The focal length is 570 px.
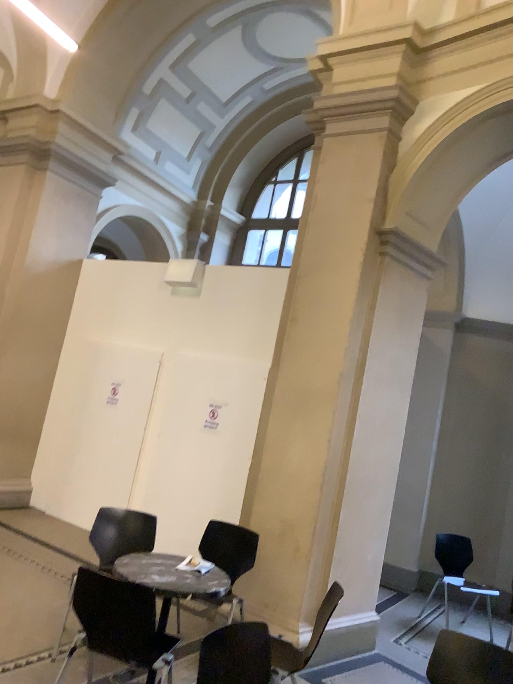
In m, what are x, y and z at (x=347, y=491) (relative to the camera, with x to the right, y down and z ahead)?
(0.67, 1.12, 4.23)

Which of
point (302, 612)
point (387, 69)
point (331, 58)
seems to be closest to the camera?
point (302, 612)

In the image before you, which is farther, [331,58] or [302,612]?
[331,58]

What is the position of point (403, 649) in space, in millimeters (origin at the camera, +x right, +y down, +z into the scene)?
(1154, 2447, 4512)

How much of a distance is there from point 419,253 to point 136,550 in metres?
3.17

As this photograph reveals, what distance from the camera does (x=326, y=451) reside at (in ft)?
13.4

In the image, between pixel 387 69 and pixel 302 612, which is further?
pixel 387 69

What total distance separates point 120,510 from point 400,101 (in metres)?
3.73

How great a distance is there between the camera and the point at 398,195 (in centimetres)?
435

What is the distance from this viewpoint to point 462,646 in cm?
271

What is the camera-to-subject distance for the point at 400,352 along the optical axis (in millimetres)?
4551

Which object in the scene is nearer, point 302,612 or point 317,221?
point 302,612

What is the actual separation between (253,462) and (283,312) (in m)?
1.22

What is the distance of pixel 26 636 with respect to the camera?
141 inches

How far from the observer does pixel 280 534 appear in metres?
4.16

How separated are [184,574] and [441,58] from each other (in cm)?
402

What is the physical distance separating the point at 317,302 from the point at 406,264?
84cm

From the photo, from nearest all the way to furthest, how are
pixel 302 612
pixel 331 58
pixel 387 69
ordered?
pixel 302 612 → pixel 387 69 → pixel 331 58

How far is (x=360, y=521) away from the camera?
14.4 feet

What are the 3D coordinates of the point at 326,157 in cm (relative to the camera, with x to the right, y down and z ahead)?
(56, -148, 464)

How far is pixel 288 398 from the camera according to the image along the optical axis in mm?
4379

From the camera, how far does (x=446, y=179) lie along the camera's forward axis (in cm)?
448

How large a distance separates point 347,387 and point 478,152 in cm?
207
